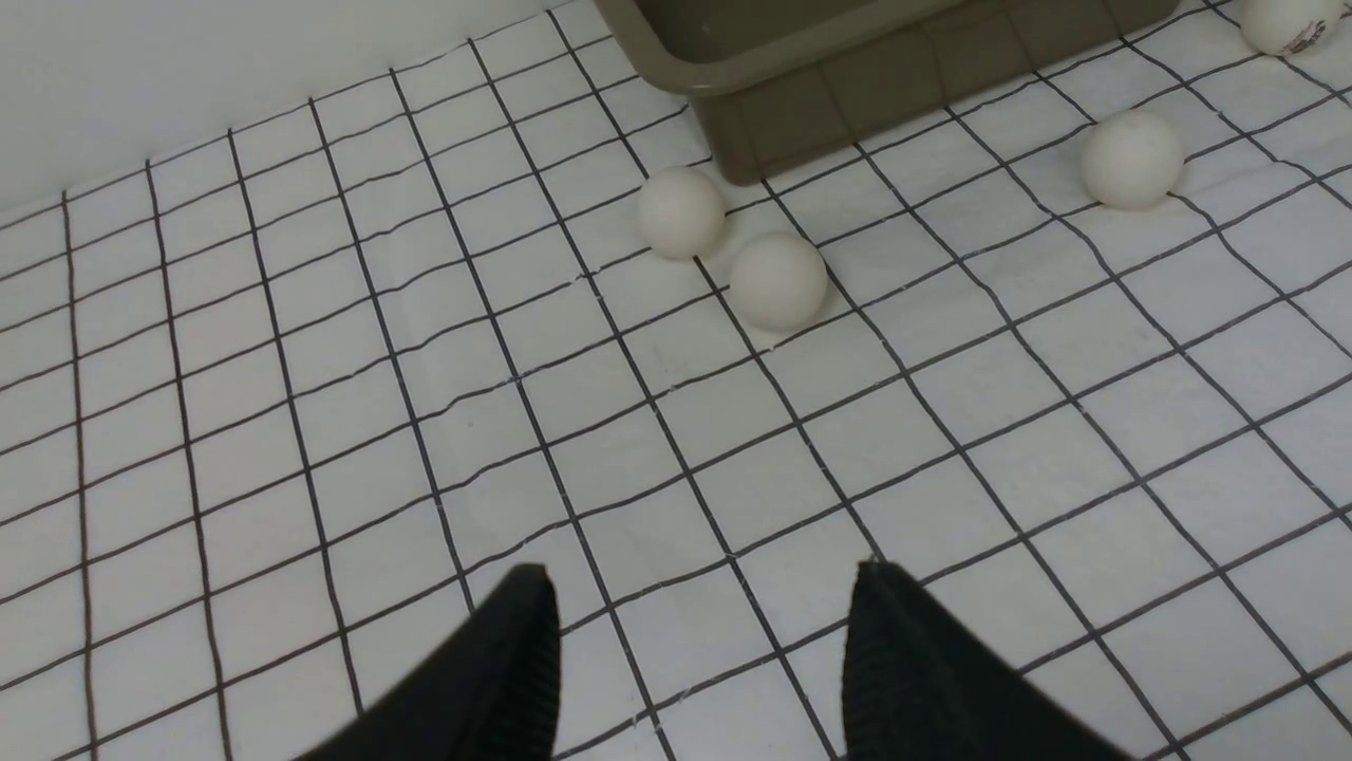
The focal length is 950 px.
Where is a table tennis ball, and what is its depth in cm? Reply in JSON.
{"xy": [682, 209], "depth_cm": 41.7}
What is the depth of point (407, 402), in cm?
41.6
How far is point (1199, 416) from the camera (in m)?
0.357
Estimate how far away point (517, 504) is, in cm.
38.0
